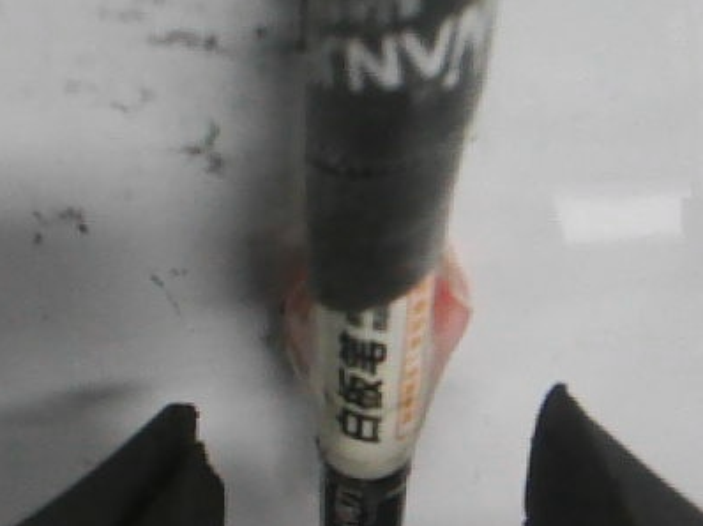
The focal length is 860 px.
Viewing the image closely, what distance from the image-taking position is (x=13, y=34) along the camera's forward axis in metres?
0.114

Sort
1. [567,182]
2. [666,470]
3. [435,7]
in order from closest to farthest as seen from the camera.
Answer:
[435,7] → [567,182] → [666,470]

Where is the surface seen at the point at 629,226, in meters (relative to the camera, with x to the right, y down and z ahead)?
(0.047, -0.006, 0.144)

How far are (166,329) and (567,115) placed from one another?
7.5 cm

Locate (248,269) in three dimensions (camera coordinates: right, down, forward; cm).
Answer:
(-1.7, 0.1, 13.9)

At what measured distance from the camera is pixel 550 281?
0.151 metres

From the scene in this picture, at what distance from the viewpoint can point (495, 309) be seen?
155 mm

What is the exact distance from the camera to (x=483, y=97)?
0.125 metres

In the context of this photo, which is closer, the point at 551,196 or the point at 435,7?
the point at 435,7

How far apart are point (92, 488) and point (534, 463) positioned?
0.061 metres

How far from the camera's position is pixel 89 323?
14.6 centimetres

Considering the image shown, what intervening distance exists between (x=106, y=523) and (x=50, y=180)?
59 millimetres

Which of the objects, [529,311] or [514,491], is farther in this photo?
[514,491]

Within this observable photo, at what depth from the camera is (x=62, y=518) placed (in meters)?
0.088

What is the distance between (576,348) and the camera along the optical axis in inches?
6.41

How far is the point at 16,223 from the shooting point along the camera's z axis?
13.2cm

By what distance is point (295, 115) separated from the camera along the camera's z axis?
4.75 inches

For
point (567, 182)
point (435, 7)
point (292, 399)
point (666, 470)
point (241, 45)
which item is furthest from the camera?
point (666, 470)

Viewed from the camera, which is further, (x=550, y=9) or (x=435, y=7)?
(x=550, y=9)

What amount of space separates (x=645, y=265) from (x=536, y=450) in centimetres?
4.5

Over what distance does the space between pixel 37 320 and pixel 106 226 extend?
2.3cm

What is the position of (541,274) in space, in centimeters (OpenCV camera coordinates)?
(3.3, 0.2, 15.0)

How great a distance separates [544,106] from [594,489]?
0.186 ft
